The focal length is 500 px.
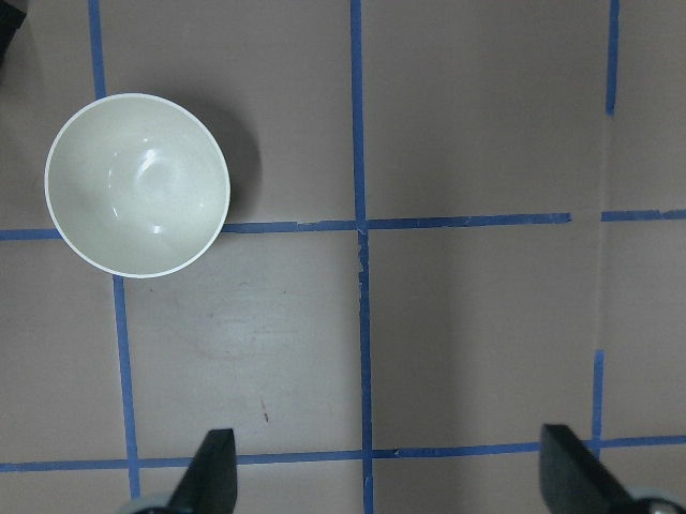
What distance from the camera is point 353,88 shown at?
1.543 feet

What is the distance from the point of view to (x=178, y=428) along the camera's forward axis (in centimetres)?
50.8

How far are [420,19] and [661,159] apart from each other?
272mm

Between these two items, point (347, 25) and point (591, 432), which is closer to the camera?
point (347, 25)

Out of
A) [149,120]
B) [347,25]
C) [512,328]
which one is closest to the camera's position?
[149,120]

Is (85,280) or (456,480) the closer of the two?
(85,280)

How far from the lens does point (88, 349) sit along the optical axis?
496 millimetres

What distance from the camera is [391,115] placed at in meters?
0.474

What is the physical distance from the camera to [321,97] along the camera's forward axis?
0.471 m

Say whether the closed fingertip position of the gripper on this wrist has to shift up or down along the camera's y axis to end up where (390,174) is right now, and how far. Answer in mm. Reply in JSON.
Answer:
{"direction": "up", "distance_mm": 140}

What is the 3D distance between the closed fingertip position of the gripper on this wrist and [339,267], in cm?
33.5

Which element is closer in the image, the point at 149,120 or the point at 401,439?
the point at 149,120

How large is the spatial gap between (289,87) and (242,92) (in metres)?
0.045

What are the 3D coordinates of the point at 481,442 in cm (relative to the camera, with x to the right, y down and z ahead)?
(14.2, 19.2, 51.9)

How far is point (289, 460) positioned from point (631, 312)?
0.382m

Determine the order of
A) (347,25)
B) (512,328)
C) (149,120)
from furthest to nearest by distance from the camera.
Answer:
(512,328), (347,25), (149,120)

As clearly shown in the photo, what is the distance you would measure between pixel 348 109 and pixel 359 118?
0.51 inches

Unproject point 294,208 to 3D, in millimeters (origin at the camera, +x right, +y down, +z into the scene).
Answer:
(-50, -49, 484)

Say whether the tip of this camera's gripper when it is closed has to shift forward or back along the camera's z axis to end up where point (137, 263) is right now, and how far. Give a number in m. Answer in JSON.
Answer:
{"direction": "forward", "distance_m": 0.280}

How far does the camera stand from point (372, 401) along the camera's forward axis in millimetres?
510

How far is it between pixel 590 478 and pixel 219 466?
0.297 feet

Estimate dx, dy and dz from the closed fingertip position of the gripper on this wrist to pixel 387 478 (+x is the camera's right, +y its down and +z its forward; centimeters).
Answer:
(3.1, 17.3, 36.1)

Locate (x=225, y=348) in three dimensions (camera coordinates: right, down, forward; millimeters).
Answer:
(-121, 90, 499)

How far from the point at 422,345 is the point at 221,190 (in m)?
0.248

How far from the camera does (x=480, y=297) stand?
0.499 meters

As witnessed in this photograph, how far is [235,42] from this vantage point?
0.463m

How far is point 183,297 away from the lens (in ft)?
1.617
